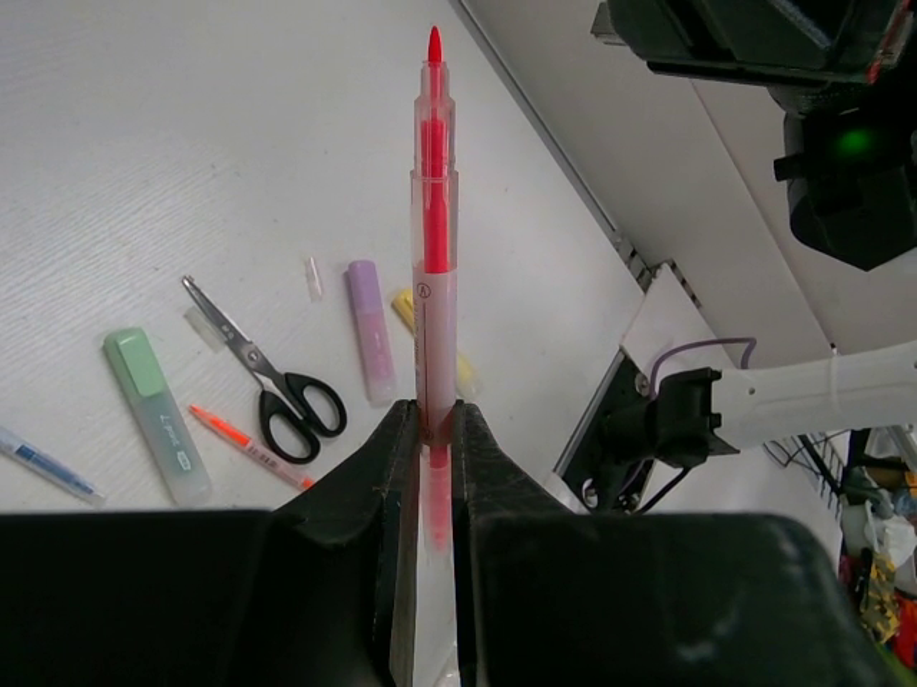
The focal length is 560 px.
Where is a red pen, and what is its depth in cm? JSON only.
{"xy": [434, 179], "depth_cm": 11.0}
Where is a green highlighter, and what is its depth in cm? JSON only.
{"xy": [129, 351], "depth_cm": 34.4}
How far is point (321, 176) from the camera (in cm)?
47.7
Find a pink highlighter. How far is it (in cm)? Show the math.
Location: (361, 272)
Opposite edges: (359, 261), (384, 402)
Size in pixels = √((384 - 359)² + (402 - 261)²) = 143 px
Actual size ≈ 11.8 cm
Distance from the camera = focal length × actual size / size in pixels = 560 × 11.8 / 143 = 46.2 cm
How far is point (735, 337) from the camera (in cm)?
83.3
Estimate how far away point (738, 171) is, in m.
0.680
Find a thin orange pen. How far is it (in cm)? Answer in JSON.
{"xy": [224, 430], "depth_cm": 37.8}
